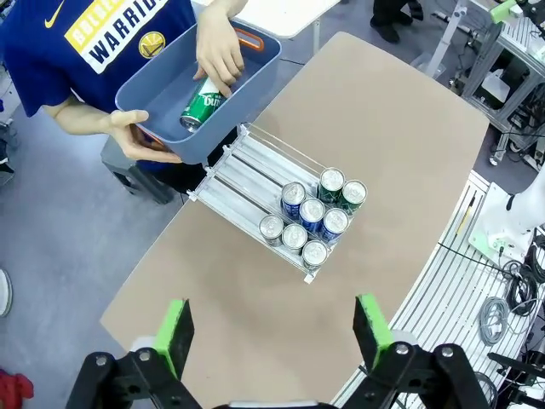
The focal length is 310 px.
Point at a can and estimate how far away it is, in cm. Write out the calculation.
Pixel: (312, 210)
Edge pixels: (299, 212), (322, 218)
Apparent size = √((322 − 299)² + (218 − 212)²) = 24 px
Real size ≈ 4.8 cm
Distance = focal length × real size ÷ apparent size = 310 × 4.8 ÷ 24 = 62.0 cm
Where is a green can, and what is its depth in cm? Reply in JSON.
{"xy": [203, 102], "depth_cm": 50.6}
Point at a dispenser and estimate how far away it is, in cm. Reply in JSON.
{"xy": [248, 166], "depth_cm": 80.1}
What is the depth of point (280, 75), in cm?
199.9
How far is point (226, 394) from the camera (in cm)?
64.6
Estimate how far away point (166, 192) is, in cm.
170.1
